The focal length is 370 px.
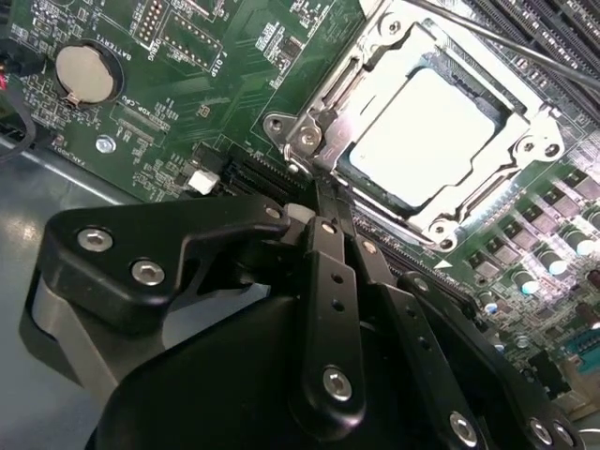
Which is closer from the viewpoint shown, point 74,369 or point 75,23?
point 74,369

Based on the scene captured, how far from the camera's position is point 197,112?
5.60 inches

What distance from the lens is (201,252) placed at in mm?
90

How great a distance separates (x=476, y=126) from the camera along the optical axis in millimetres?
134

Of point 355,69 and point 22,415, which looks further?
point 22,415

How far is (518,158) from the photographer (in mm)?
142

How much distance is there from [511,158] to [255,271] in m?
0.11

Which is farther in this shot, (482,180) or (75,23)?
(482,180)

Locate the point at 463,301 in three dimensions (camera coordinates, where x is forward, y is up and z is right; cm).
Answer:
(18.1, -3.8, 8.1)

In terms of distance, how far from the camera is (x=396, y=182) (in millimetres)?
147

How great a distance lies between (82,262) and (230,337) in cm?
3.0

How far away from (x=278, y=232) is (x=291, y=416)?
0.181 ft

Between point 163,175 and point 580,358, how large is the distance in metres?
0.23

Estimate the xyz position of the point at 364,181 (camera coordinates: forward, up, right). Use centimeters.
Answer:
(15.2, 1.7, 2.7)

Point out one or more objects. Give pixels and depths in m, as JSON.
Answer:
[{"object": "coin battery", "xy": [85, 74], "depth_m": 0.130}, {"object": "green motherboard", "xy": [235, 66], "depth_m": 0.133}, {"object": "thin dark rod", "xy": [506, 45], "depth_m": 0.125}, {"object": "pale square cpu", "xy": [427, 131], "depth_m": 0.135}, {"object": "metal corner bracket", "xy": [300, 136], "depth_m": 0.140}, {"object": "silver cpu cover", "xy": [525, 155], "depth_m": 0.141}]

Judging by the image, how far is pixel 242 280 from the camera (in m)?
0.11

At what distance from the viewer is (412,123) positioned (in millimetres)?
134

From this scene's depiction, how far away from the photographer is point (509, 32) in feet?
0.41
